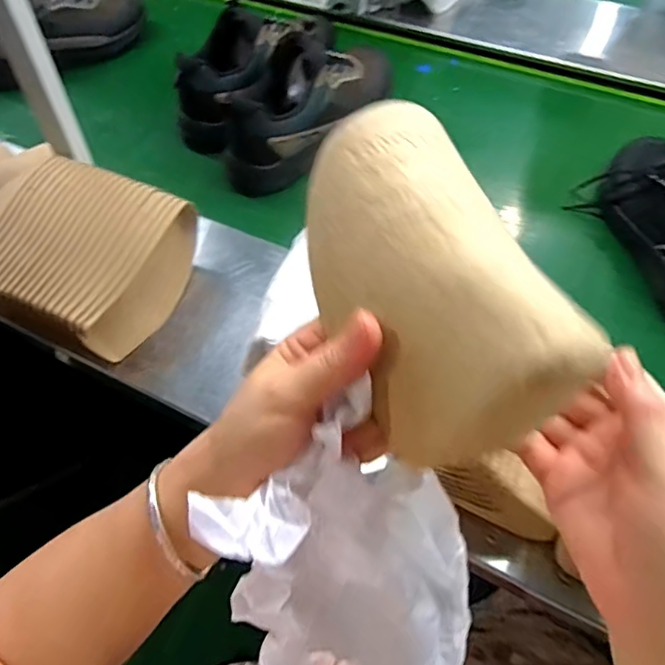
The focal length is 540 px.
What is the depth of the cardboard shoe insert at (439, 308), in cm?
24.2
